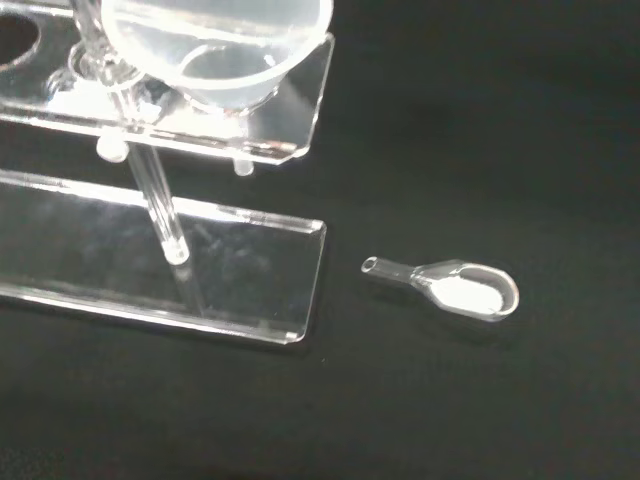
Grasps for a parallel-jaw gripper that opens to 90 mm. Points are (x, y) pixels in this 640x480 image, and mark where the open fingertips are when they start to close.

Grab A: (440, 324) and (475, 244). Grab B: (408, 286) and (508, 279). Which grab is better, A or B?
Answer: A

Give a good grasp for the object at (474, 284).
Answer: [[456, 310], [474, 261]]

